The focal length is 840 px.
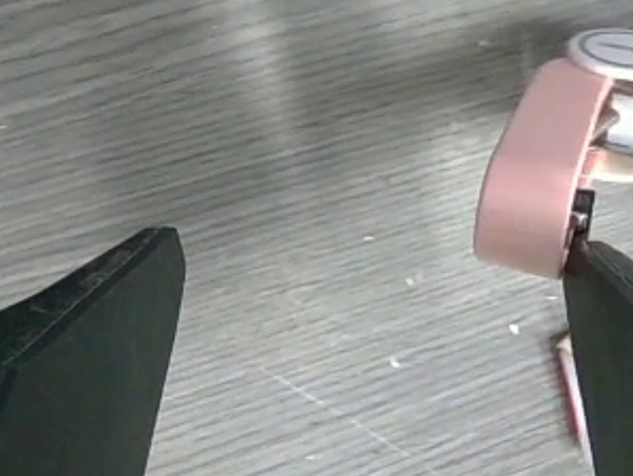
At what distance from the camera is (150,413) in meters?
0.137

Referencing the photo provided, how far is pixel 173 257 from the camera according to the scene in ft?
0.492

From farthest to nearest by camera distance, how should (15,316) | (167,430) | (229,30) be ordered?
1. (167,430)
2. (229,30)
3. (15,316)

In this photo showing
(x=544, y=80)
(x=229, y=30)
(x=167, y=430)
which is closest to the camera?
(x=544, y=80)

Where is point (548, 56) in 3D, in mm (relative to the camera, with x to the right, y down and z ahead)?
(59, -46, 207)

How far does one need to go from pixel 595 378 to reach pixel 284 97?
100mm

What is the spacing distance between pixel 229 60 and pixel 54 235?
0.056 metres

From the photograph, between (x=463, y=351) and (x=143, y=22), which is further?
(x=463, y=351)

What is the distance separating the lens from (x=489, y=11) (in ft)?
0.655

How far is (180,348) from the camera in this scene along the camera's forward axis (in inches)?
8.22

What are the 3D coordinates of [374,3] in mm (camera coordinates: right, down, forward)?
(14, -55, 193)

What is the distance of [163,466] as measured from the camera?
0.713 feet

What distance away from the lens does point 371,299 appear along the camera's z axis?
21.6 centimetres

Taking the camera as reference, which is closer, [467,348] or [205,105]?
[205,105]

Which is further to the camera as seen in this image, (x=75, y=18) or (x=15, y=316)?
(x=75, y=18)

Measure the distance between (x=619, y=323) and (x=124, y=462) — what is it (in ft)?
0.239

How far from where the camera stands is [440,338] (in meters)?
0.224

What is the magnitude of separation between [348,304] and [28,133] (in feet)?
0.283

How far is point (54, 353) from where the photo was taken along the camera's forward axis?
3.80 inches

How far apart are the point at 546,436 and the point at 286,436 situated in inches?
2.98

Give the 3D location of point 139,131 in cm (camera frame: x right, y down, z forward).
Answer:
(-4.0, -2.4, 19.1)

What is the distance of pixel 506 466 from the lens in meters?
0.241

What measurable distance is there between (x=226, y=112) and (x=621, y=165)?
0.090 metres
